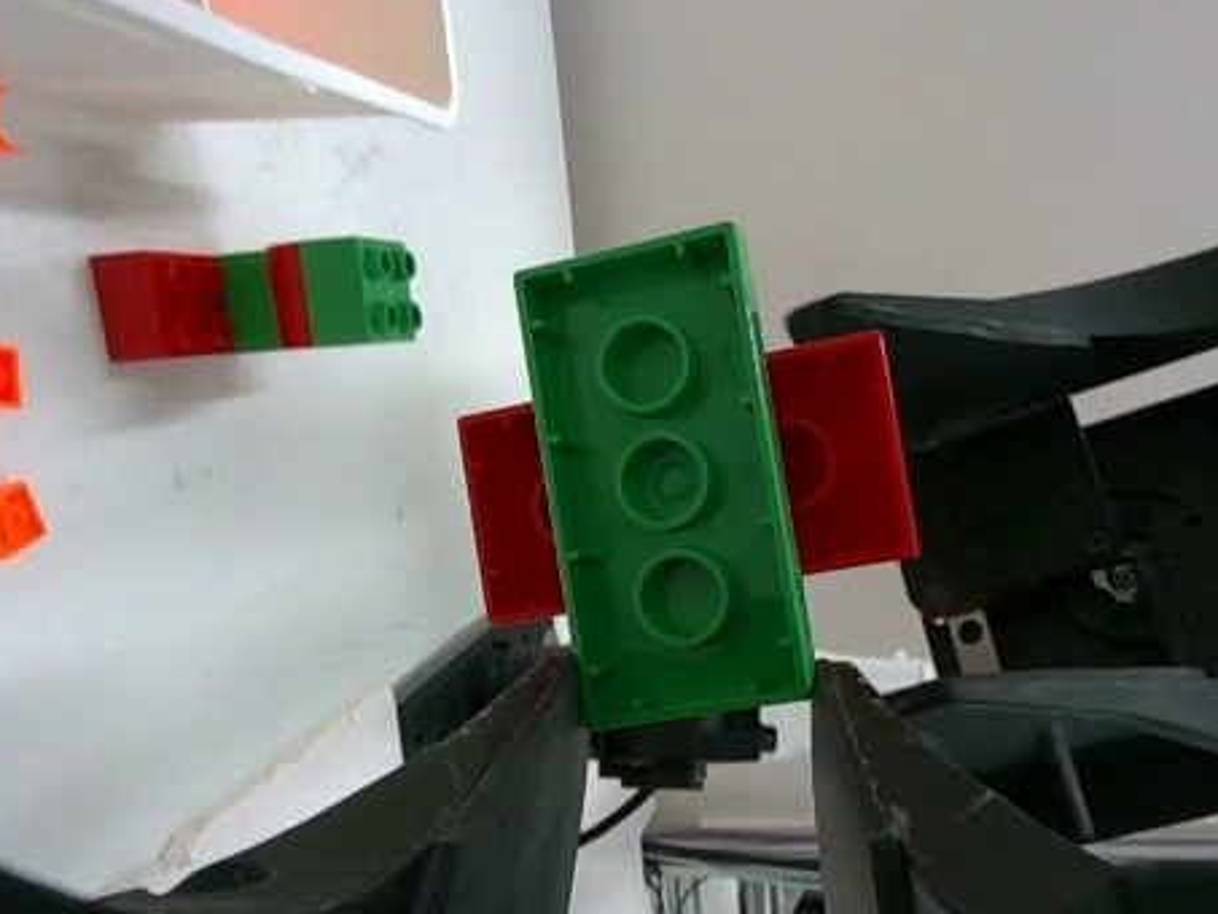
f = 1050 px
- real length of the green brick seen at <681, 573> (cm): 6
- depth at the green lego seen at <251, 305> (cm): 33
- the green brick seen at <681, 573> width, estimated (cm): 3
